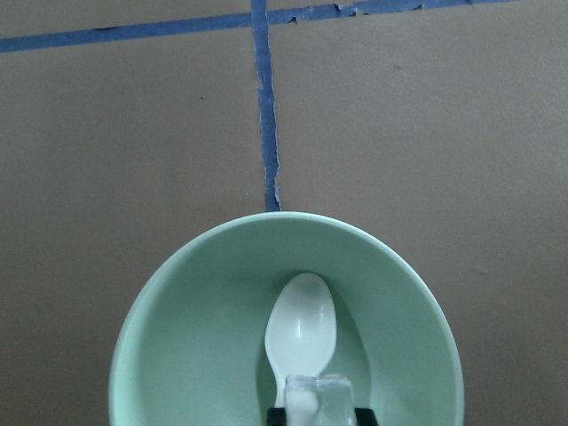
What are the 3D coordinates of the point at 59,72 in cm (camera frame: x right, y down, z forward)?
(-13.8, -8.6, 25.2)

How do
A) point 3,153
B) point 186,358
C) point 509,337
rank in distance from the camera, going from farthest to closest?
point 3,153 → point 509,337 → point 186,358

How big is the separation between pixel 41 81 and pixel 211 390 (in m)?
0.208

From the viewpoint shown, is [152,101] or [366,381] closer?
[366,381]

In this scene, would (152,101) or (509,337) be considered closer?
(509,337)

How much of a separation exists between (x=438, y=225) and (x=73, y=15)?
258 mm

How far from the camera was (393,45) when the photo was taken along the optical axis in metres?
0.247

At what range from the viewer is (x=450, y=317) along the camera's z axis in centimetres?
21.5

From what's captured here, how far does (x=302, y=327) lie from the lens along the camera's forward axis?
0.637ft

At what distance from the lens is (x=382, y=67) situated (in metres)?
0.244

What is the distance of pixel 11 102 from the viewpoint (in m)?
0.249

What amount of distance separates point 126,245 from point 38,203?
2.31 inches

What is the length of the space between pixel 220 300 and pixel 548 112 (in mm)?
212

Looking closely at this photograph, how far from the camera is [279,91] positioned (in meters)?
0.243

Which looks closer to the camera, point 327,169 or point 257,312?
point 257,312

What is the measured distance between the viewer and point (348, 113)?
239mm

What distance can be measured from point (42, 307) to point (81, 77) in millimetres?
137

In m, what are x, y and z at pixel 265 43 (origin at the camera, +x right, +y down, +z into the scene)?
(-0.012, -0.103, 0.250)

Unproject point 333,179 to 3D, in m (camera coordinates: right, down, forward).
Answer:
(0.027, -0.018, 0.232)

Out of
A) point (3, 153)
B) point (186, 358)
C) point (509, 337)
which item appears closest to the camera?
point (186, 358)

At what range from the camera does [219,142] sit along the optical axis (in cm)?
23.9

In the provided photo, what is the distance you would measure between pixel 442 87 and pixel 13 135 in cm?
25.6

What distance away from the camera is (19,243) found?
23.1 cm
